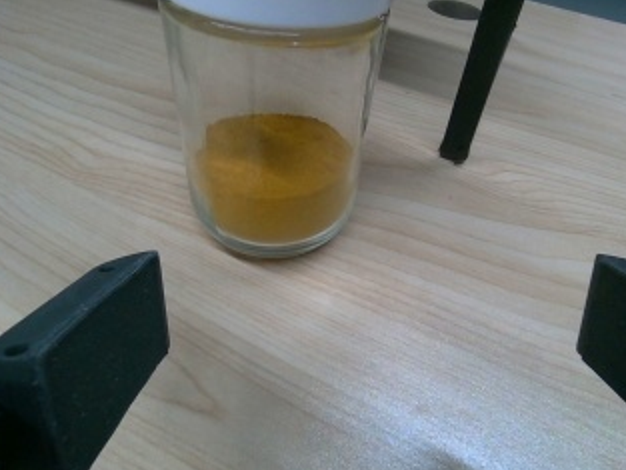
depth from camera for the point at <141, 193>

I'd estimate 0.19 m.

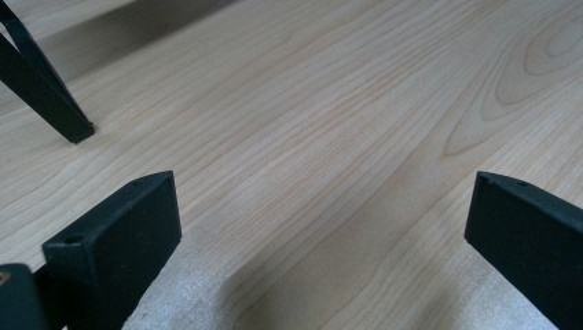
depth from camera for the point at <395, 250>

I'd estimate 0.16 m.

